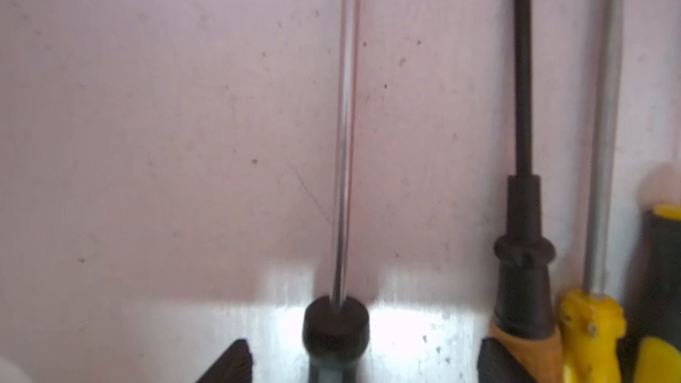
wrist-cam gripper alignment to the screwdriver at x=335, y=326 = left 1.1 cm, up 1.2 cm
